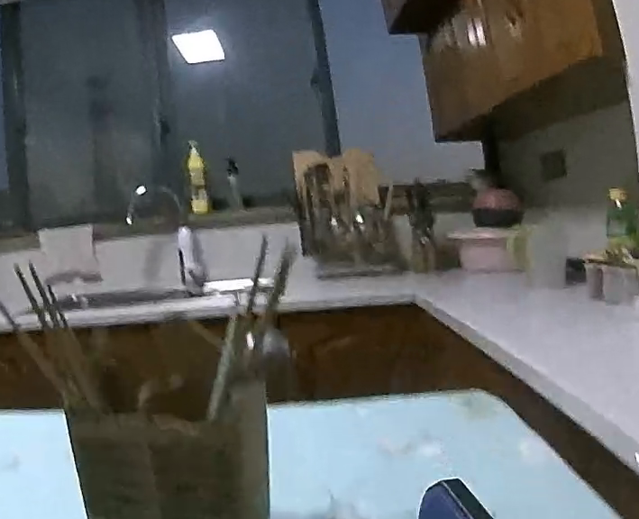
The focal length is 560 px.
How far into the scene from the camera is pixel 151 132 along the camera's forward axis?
2.11 metres

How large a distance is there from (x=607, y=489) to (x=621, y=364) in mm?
229

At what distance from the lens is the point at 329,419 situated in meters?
0.68

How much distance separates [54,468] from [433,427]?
1.448 feet

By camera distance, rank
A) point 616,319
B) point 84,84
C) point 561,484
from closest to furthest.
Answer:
point 561,484 → point 616,319 → point 84,84

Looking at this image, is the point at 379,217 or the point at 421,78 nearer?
the point at 379,217

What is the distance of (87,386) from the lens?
1.269ft

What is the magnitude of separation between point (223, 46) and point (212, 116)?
1.013ft

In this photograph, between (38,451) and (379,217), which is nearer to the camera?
(38,451)

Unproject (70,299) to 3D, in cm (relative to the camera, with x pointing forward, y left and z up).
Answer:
(184.1, 88.4, -13.6)

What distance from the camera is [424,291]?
4.700ft

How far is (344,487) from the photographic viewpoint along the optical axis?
0.50 meters

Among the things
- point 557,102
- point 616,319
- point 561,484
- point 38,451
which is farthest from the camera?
point 557,102

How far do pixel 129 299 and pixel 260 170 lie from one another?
0.72 meters

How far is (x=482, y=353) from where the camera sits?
89.4 cm

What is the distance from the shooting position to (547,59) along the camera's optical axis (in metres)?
1.06

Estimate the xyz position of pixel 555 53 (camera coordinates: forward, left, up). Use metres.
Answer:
(1.012, -0.501, 0.420)

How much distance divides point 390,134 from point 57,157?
135.2cm

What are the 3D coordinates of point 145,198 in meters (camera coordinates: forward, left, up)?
(2.066, 0.662, 0.242)

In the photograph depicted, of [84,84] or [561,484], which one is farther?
[84,84]

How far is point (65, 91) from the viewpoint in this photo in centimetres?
209.6

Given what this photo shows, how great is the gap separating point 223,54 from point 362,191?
2.779ft

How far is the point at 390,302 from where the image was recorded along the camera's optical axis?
56.86 inches
